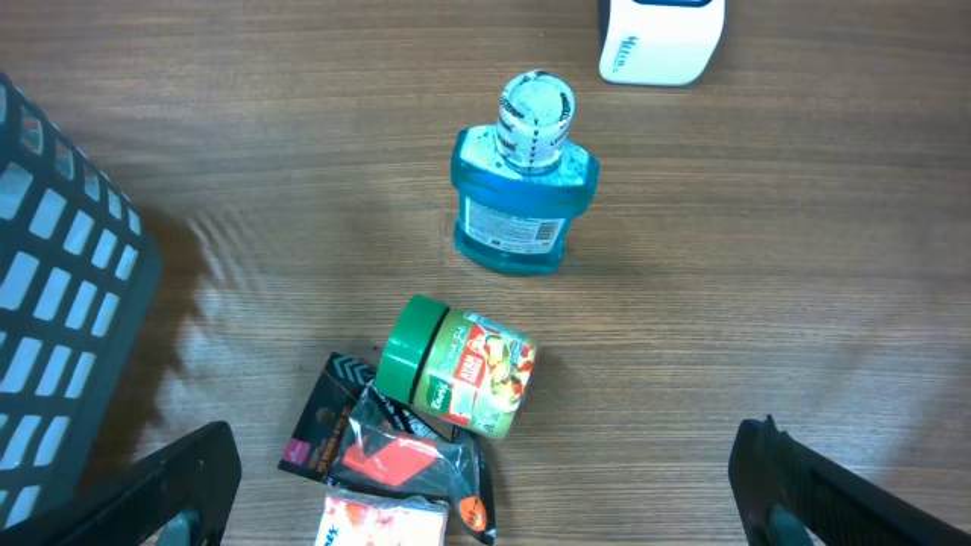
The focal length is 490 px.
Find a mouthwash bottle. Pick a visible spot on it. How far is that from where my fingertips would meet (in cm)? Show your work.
Where the fingertips would meet: pixel (481, 448), depth ≈ 9.5 cm
Mouthwash bottle: pixel (524, 173), depth ≈ 23.2 cm
Forward = object depth − fingertip depth = 23.2 − 9.5 = 13.7 cm
Right of the fingertips ≈ 1.9 cm
Down from the fingertips ≈ -8.1 cm
Straight-line distance = √(forward² + right² + down²) = √(13.7² + 1.9² + (-8.1)²) = 16.0 cm
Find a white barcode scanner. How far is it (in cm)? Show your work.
Pixel: (659, 32)
Opposite edges: (603, 43), (716, 43)
Apparent size = 716 − 603 = 113 px
Actual size ≈ 8.9 cm
Distance from the camera = focal length × actual size ÷ apparent size = 490 × 8.9 ÷ 113 = 38.6 cm
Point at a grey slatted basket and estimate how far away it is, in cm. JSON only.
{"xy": [79, 251], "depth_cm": 26.0}
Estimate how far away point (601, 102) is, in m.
0.419
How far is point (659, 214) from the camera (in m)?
0.386
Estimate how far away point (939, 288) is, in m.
0.373
